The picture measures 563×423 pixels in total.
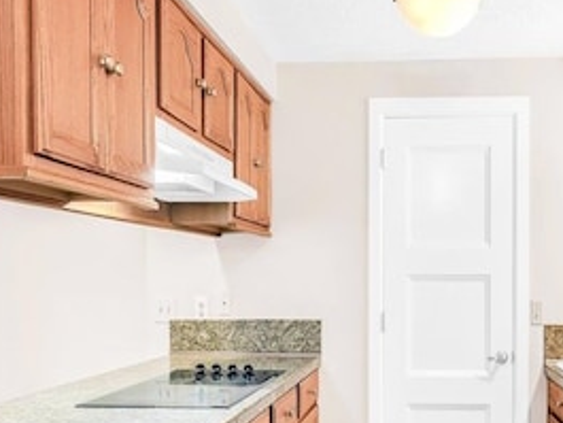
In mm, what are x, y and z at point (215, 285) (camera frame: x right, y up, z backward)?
(-307, -389, -3016)

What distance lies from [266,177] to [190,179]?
0.97m

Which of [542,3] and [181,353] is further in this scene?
[181,353]

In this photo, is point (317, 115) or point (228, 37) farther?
point (317, 115)

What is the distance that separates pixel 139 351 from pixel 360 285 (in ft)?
3.68

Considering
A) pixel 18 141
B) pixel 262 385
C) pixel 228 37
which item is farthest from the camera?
pixel 228 37

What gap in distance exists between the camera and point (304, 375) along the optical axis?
8.16ft

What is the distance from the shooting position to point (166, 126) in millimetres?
1920

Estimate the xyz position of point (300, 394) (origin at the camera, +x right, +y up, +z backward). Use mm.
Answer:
(91, -802, -2466)

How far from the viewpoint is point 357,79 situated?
117 inches

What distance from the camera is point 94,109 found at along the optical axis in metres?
1.55

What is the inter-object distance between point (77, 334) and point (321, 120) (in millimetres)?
1786

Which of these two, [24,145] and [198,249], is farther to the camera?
[198,249]

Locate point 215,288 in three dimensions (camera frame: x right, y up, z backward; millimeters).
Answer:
(-307, -399, -3012)

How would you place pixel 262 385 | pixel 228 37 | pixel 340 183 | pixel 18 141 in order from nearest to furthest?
pixel 18 141, pixel 262 385, pixel 228 37, pixel 340 183

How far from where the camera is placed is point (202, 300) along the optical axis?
301 centimetres

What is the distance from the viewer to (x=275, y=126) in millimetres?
3077

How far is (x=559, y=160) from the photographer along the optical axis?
2.65 m

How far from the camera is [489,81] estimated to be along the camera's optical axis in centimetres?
278

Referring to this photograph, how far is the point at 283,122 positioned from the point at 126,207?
41.5 inches

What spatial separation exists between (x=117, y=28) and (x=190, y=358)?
5.55 ft

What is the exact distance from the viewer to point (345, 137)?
296 cm

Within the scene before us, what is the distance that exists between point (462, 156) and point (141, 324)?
179cm
